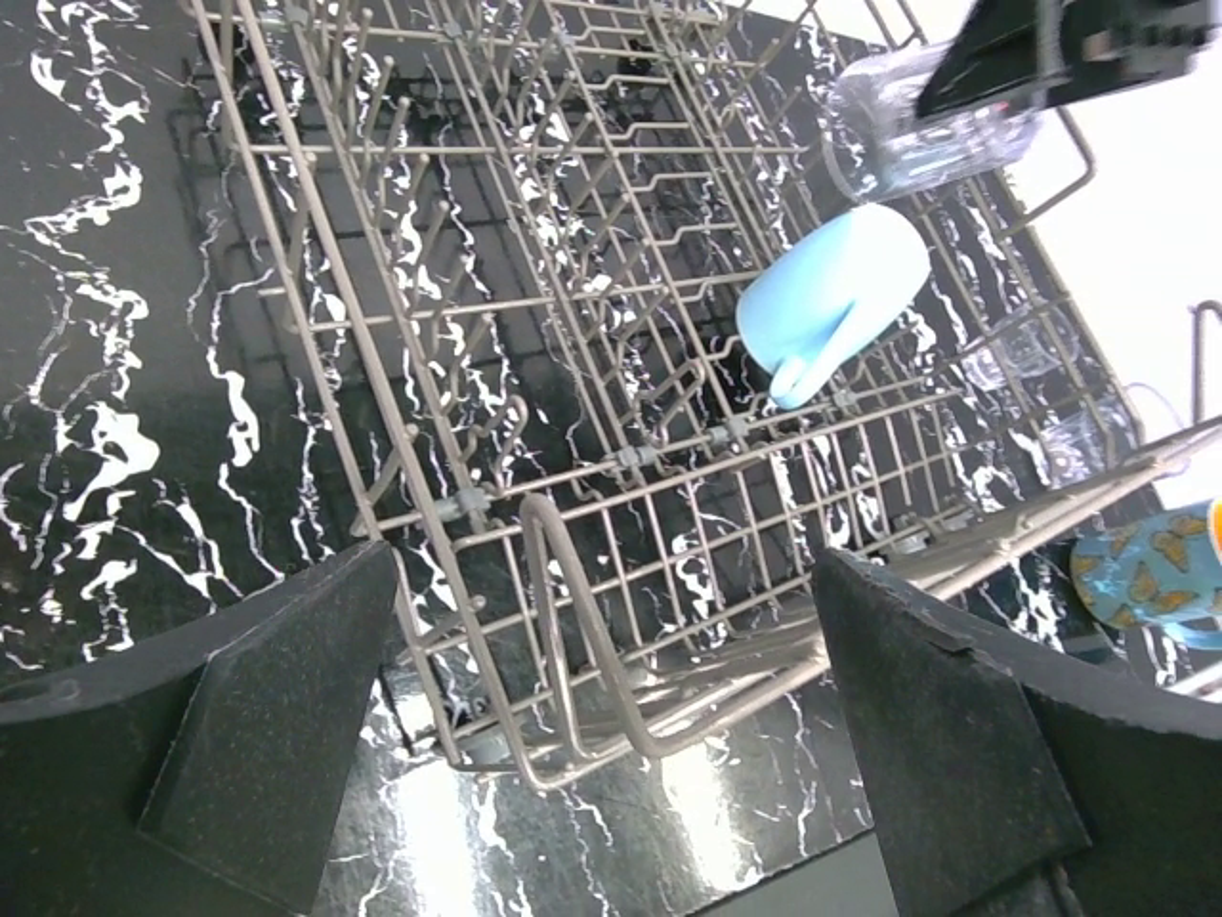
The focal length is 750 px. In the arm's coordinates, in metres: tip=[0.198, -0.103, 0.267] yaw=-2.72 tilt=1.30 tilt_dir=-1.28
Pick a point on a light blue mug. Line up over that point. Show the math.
Light blue mug: at (846, 281)
Going straight down, the gripper lands at: (382, 690)
Gap right in the picture ≈ 0.212 m
Gap up in the picture ≈ 0.227 m
Picture right, in the arm's axes = (cos(yaw), sin(yaw)) = (cos(-2.72), sin(-2.72)) = (-0.912, -0.409)
Picture up, in the arm's axes = (-sin(yaw), cos(yaw)) = (0.409, -0.912)
Move = gap right × picture right + gap up × picture up = 0.212 × (-0.912, -0.409) + 0.227 × (0.409, -0.912) = (-0.101, -0.294) m
Goal = tip + move = (0.198, -0.103) + (-0.101, -0.294) = (0.097, -0.397) m
Distance to move = √((-0.101)² + (-0.294)²) = 0.311 m
Lined up to begin with (within 0.02 m)? 0.311 ≥ 0.02, so no
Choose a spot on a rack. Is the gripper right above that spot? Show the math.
Rack: at (669, 606)
Going straight down, the gripper lands at: (382, 690)
Gap right in the picture ≈ 0.164 m
Gap up in the picture ≈ 0.059 m
Picture right, in the arm's axes = (cos(yaw), sin(yaw)) = (cos(-2.72), sin(-2.72)) = (-0.912, -0.409)
Picture up, in the arm's axes = (-sin(yaw), cos(yaw)) = (0.409, -0.912)
Move = gap right × picture right + gap up × picture up = 0.164 × (-0.912, -0.409) + 0.059 × (0.409, -0.912) = (-0.125, -0.121) m
Goal = tip + move = (0.198, -0.103) + (-0.125, -0.121) = (0.073, -0.224) m
Distance to move = √((-0.125)² + (-0.121)²) = 0.174 m
Lined up (within 0.02 m)? 0.174 ≥ 0.02, so no
